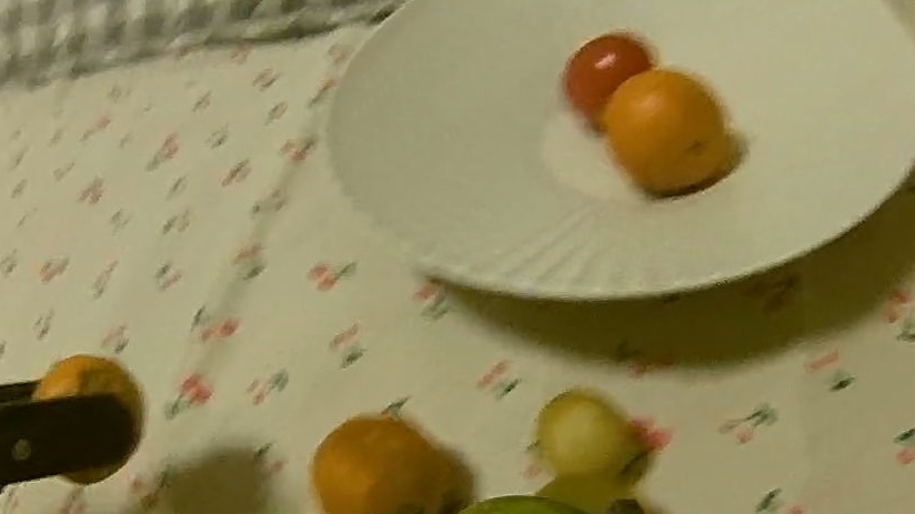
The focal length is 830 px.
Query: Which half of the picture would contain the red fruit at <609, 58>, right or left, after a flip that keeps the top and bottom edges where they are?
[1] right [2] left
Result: 2
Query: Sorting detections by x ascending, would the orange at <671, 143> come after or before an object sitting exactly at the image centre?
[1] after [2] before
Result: 1
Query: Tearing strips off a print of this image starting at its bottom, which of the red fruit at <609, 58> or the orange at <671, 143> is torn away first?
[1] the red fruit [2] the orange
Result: 2
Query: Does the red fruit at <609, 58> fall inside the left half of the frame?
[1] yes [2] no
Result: 2
